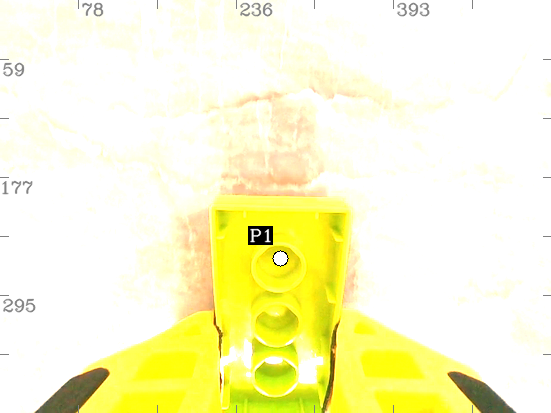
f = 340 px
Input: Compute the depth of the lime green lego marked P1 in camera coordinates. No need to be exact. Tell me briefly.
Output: Looks like 9 centimeters.
